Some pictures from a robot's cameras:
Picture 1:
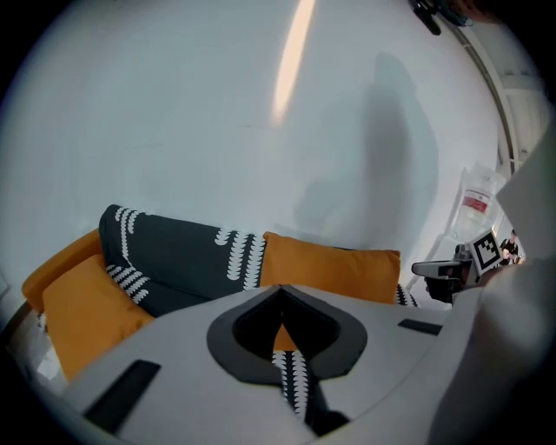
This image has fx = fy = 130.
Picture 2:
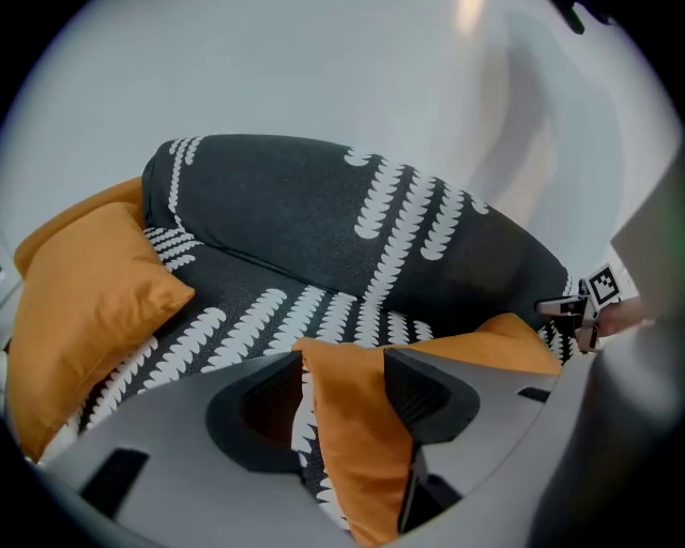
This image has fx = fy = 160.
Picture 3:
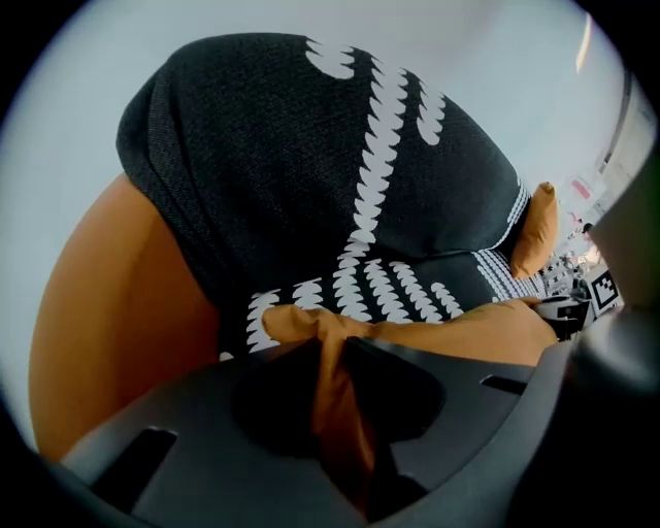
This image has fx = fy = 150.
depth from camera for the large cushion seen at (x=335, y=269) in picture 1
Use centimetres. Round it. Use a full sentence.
From the lens, the large cushion seen at (x=335, y=269) in picture 1 is about 33 centimetres away.

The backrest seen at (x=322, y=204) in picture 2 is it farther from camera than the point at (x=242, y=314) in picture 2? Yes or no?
Yes

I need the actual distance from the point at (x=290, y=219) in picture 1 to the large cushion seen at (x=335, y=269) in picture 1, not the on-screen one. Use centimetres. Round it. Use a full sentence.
The Euclidean distance from the point at (x=290, y=219) in picture 1 to the large cushion seen at (x=335, y=269) in picture 1 measures 23 centimetres.

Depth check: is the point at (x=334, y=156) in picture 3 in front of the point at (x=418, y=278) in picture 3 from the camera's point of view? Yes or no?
Yes

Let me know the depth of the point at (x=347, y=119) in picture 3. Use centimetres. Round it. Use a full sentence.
The image puts the point at (x=347, y=119) in picture 3 at a depth of 12 centimetres.

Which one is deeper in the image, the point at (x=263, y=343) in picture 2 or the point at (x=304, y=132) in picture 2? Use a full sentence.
When the point at (x=304, y=132) in picture 2 and the point at (x=263, y=343) in picture 2 are compared by camera distance, the farther is the point at (x=304, y=132) in picture 2.

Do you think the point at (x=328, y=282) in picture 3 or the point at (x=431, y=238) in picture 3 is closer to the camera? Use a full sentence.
Measured from the camera, the closer of the point at (x=328, y=282) in picture 3 and the point at (x=431, y=238) in picture 3 is the point at (x=328, y=282) in picture 3.

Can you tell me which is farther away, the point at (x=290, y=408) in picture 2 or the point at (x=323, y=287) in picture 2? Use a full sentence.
Of the point at (x=290, y=408) in picture 2 and the point at (x=323, y=287) in picture 2, the one sitting further away is the point at (x=323, y=287) in picture 2.

